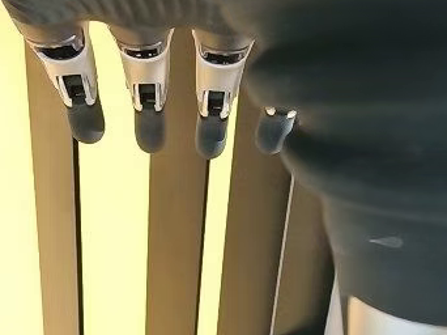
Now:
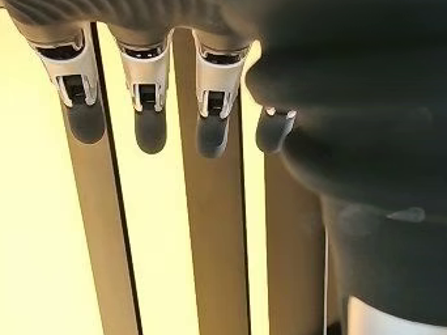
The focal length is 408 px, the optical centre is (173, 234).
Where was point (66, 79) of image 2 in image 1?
on the gripper
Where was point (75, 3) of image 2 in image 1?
on the gripper
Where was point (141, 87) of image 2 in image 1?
on the gripper
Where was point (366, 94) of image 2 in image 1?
on the gripper
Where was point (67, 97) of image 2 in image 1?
on the gripper
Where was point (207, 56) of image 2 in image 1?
on the gripper
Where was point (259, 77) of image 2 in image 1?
on the gripper
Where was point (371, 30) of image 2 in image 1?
on the gripper
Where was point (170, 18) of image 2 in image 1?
on the gripper
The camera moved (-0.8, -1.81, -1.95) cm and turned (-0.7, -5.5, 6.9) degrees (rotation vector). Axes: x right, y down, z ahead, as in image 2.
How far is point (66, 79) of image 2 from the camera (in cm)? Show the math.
Same point in image 1: it moves with the camera, so can't triangulate
Depth: about 13.6 cm
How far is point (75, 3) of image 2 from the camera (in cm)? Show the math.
Same point in image 1: it moves with the camera, so can't triangulate
Depth: about 8.4 cm
